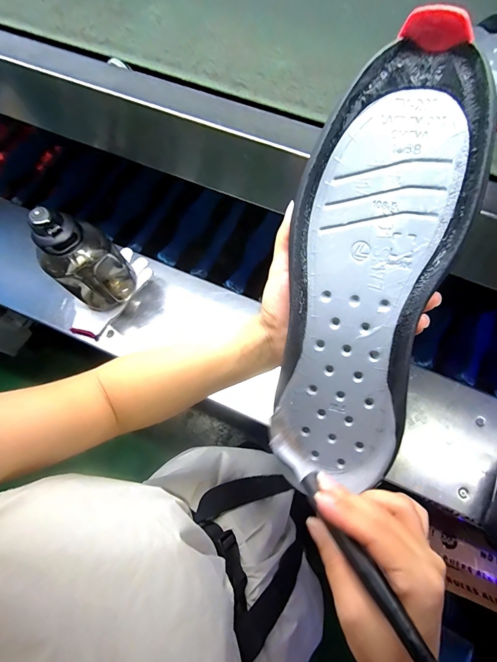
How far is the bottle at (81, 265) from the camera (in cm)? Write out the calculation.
Opposite edges: (28, 215), (130, 298)
True size ≈ 22.9 cm
Size in pixels = √((130 − 28)² + (298 − 215)²) = 132 px
Focal length ≈ 330 px
Distance from the camera = focal length × true size / size in pixels = 330 × 22.9 / 132 = 57.2 cm
